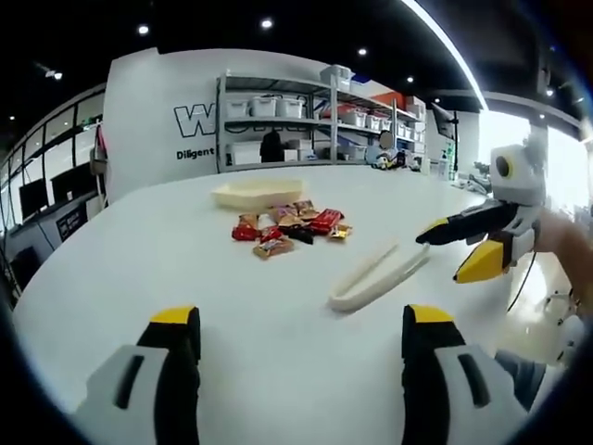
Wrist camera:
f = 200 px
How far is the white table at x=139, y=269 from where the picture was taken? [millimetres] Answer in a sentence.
In this image, the depth of the white table at x=139, y=269 is roughly 171 millimetres.
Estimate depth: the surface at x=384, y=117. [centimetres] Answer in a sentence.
Along the camera's viewing axis, the surface at x=384, y=117 is 329.4 centimetres out.
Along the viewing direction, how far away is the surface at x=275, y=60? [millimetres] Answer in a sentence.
Seen from the camera, the surface at x=275, y=60 lies at a depth of 2235 millimetres.
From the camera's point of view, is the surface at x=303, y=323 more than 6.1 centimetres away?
yes
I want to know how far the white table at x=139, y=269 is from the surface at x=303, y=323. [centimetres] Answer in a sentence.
The Euclidean distance from the white table at x=139, y=269 to the surface at x=303, y=323 measures 20.0 centimetres.
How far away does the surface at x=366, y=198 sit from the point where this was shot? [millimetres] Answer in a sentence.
From where the picture was taken, the surface at x=366, y=198 is about 458 millimetres away.
